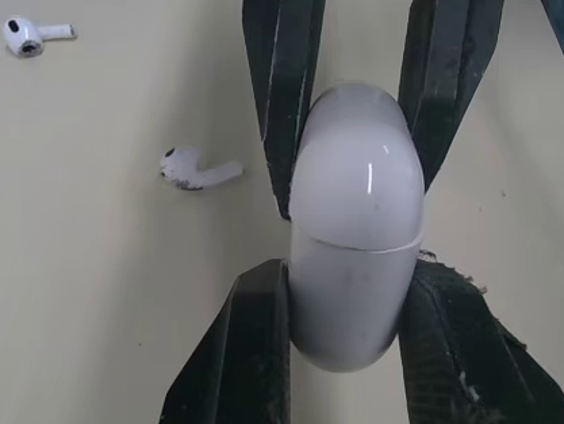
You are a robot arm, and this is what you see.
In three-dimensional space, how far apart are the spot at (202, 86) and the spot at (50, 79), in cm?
Best guess: 6.8 cm.
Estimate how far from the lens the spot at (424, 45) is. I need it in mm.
Maybe 98 mm.
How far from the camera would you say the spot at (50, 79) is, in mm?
The depth is 246 mm.
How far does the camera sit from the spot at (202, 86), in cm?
I'd say 24.7 cm.
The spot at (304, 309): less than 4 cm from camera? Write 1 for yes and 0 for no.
0
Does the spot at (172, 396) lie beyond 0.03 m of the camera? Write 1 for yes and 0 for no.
1
